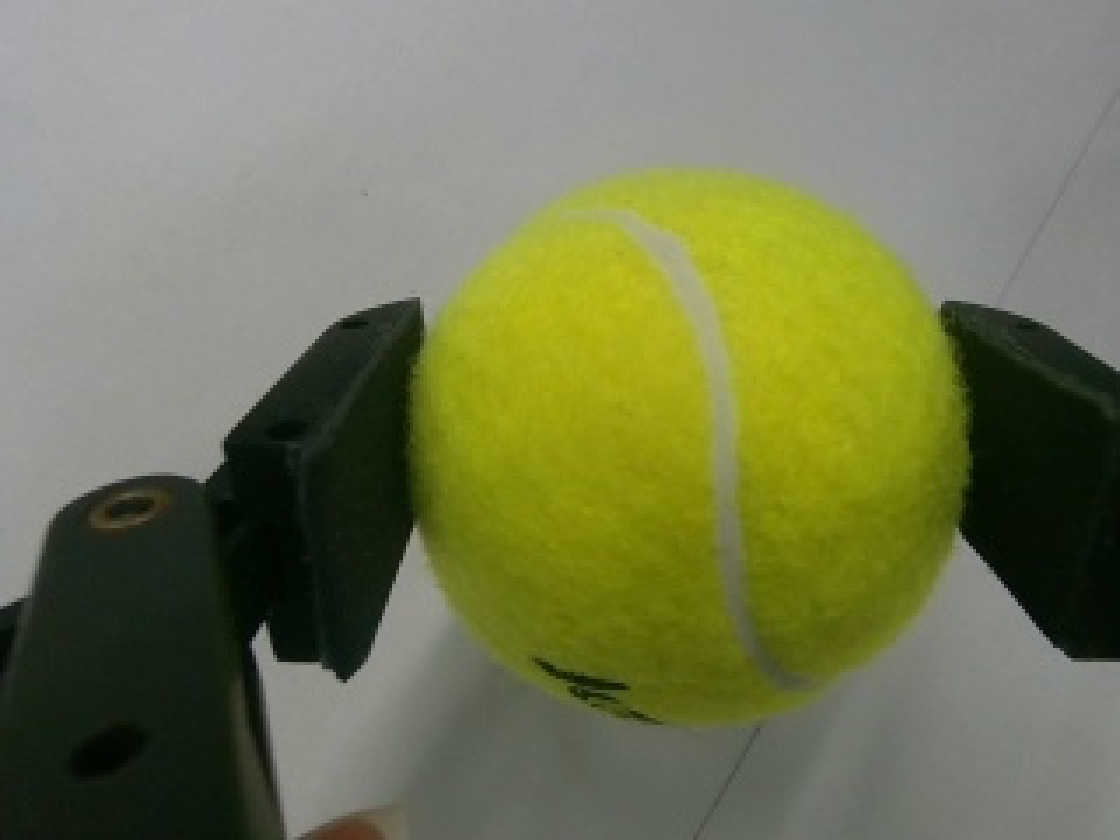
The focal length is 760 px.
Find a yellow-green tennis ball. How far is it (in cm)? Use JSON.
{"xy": [687, 460], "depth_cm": 7.6}
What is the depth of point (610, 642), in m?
0.083
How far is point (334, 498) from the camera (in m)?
0.078
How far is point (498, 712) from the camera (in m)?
0.136
